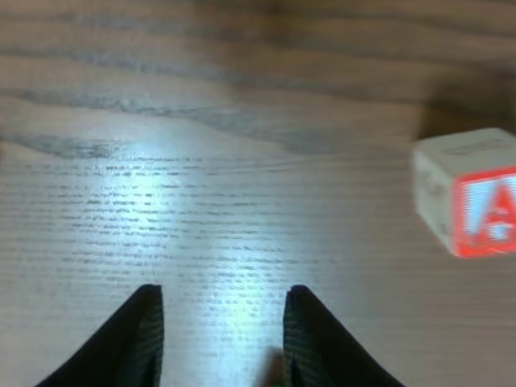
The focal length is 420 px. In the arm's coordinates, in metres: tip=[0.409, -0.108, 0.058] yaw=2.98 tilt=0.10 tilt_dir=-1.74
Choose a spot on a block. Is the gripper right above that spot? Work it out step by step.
Block: at (486, 179)
Where the gripper would land: (217, 183)
Gap right in the picture: about 0.079 m
Gap up in the picture: about 0.016 m
Picture right, in the arm's axes = (cos(yaw), sin(yaw)) = (cos(2.98), sin(2.98)) = (-0.987, 0.161)
Picture up, in the arm's axes = (-sin(yaw), cos(yaw)) = (-0.161, -0.987)
Move = gap right * picture right + gap up * picture up = 0.079 * (-0.987, 0.161) + 0.016 * (-0.161, -0.987) = (-0.081, -0.003) m
New position = tip + move = (0.409, -0.108) + (-0.081, -0.003) = (0.328, -0.111) m
Length of the move = sqrt((-0.081)^2 + (-0.003)^2) = 0.081 m
Lined up (within 0.02 m)? 0.081 >= 0.02, so no
